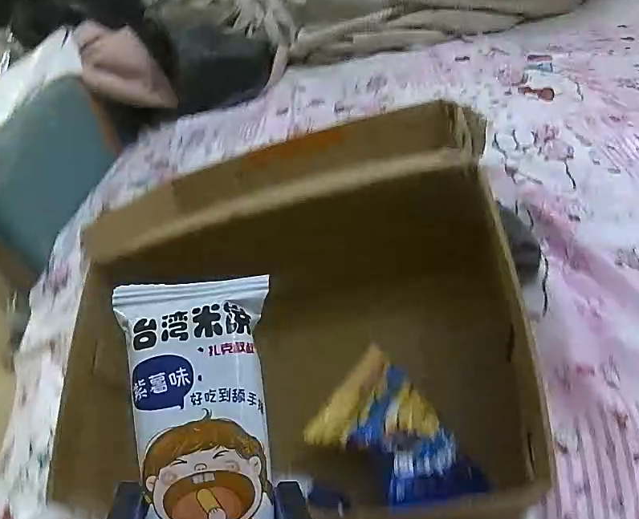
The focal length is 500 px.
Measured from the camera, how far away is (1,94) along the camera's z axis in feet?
2.931

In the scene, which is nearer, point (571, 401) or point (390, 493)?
point (390, 493)

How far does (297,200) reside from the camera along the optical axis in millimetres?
304

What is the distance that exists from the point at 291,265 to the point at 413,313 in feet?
0.305

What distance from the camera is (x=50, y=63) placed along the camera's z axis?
0.876m

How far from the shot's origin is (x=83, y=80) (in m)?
0.883

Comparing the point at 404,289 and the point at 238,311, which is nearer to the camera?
the point at 238,311

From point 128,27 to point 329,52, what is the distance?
0.468 meters

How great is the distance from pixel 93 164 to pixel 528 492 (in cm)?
89.0

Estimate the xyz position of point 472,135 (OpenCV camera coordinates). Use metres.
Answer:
(0.101, -0.083, 0.306)

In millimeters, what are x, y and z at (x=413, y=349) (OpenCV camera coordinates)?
(66, 59, 333)

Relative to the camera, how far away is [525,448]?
9.76 inches

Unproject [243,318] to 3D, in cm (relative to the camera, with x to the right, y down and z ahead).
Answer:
(-2.0, 1.6, 12.8)

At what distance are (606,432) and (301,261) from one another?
0.768 feet

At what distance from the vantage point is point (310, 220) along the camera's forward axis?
31.7cm

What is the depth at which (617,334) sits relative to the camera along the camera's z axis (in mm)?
299

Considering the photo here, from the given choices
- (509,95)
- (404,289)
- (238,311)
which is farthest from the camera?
(509,95)

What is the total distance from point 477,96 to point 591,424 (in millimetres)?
479

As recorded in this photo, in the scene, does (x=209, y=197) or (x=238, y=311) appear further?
(x=209, y=197)

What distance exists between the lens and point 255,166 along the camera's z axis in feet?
1.580

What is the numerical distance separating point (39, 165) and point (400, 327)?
629 millimetres

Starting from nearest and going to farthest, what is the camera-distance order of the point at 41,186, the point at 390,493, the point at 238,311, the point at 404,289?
the point at 238,311 < the point at 390,493 < the point at 404,289 < the point at 41,186

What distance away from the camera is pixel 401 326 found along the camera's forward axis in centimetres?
34.6
